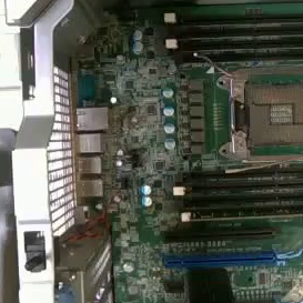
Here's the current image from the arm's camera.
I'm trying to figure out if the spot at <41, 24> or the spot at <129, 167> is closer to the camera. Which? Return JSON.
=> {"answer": "spot at <41, 24>"}
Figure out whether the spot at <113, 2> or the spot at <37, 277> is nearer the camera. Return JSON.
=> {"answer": "spot at <37, 277>"}
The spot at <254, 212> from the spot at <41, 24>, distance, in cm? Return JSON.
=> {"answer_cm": 21.9}
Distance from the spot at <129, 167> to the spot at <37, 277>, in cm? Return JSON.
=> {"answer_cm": 15.7}
